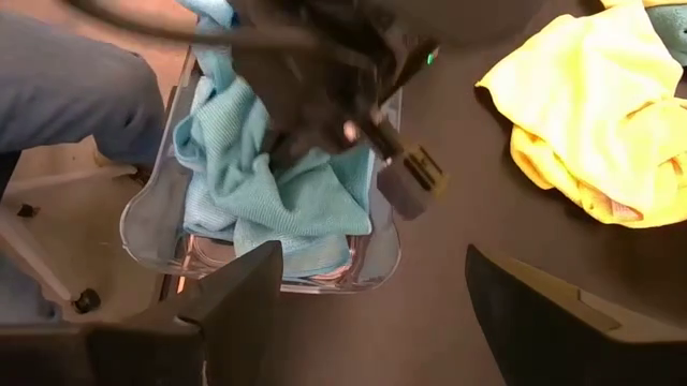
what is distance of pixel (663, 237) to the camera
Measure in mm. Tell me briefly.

The estimated depth of pixel (663, 237) from the camera is 375 mm.

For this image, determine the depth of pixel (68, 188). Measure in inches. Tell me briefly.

Pixel (68, 188) appears at a camera distance of 41.7 in.

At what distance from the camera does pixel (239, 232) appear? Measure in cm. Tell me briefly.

Pixel (239, 232) appears at a camera distance of 25.4 cm.

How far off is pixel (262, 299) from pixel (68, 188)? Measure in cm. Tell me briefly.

A straight line from pixel (68, 188) to pixel (262, 299) would be 128.2 cm long.

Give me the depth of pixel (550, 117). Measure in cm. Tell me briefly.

Pixel (550, 117) appears at a camera distance of 35.4 cm.

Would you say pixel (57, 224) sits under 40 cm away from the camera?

No.

